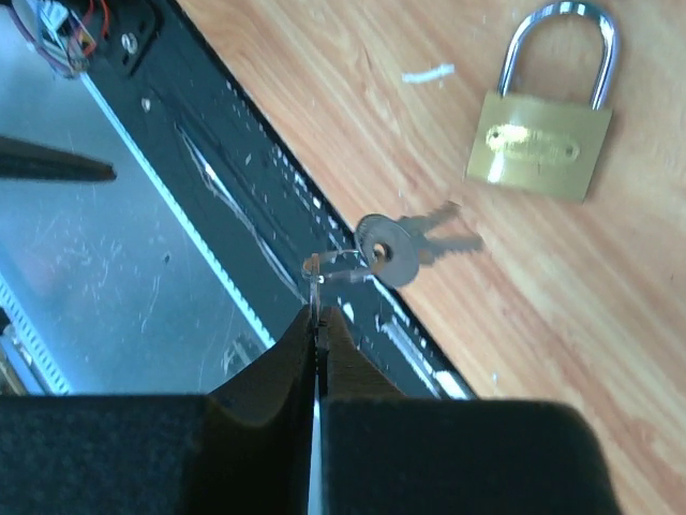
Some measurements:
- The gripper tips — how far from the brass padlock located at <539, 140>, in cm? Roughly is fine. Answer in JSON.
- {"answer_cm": 17}
